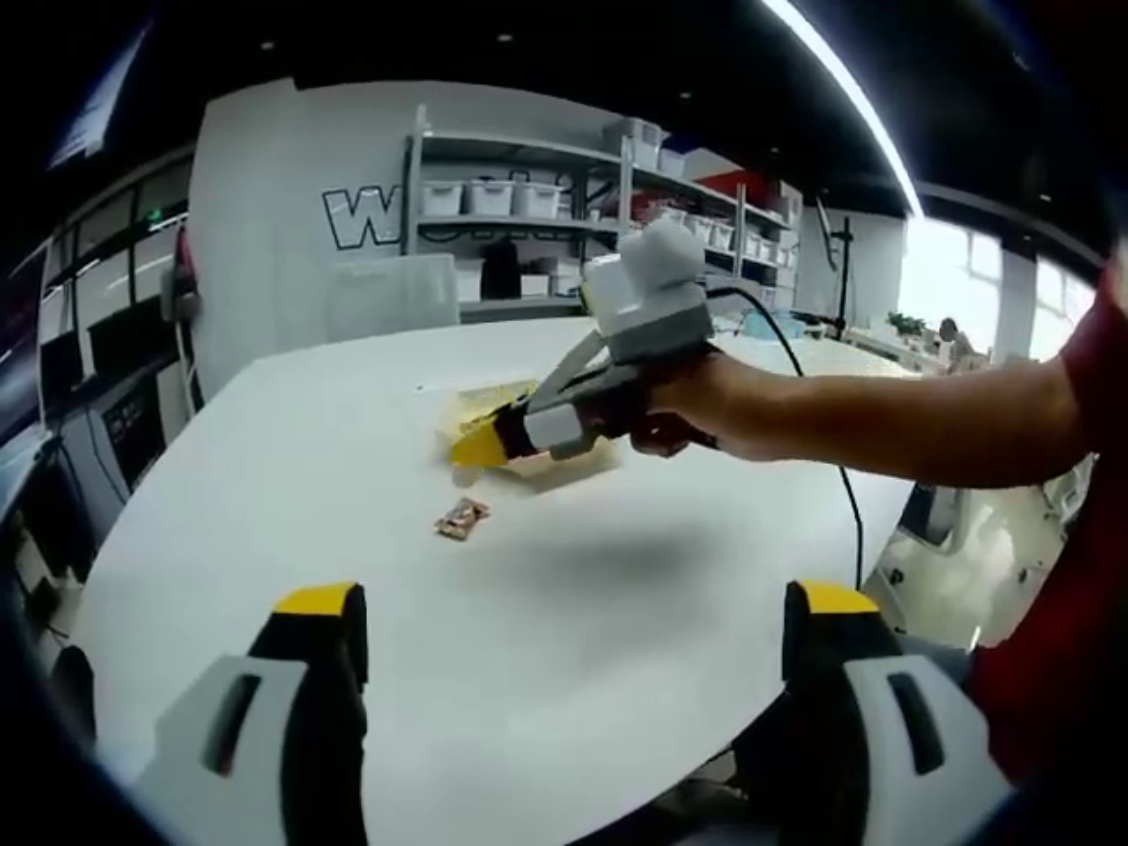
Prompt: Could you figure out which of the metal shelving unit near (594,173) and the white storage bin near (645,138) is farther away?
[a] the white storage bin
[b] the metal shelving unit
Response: [b] the metal shelving unit

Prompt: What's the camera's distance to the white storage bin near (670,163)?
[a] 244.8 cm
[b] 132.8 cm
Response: [a] 244.8 cm

